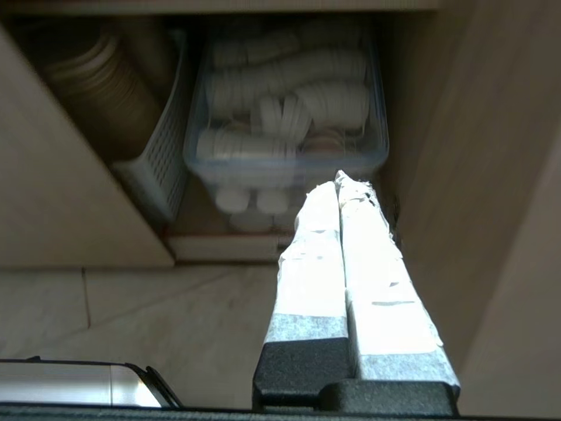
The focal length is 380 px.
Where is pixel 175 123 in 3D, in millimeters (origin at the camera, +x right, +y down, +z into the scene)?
(-188, -155, 693)

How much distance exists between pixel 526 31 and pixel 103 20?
0.538 metres

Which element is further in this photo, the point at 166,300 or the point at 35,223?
the point at 166,300

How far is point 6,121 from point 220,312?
1.553 ft

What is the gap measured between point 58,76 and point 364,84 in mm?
452

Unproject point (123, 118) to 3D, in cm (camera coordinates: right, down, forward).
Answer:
(-23.8, -14.0, 59.4)

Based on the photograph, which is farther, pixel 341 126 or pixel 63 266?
pixel 63 266

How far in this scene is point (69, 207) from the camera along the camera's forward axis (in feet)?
1.836

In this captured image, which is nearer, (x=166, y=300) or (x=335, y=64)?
(x=335, y=64)

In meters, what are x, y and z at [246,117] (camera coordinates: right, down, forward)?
(-0.055, -0.154, 0.635)

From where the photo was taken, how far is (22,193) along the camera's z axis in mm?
532

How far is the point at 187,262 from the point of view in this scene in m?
0.806

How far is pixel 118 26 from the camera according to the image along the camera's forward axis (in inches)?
22.22

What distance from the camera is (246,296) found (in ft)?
2.484

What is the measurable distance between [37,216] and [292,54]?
49.3 cm

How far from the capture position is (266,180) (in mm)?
564

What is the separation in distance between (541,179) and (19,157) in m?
0.527

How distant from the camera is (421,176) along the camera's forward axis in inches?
17.86

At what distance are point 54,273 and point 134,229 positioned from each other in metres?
0.328

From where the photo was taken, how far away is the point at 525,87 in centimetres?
22.8

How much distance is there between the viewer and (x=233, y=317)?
2.412ft
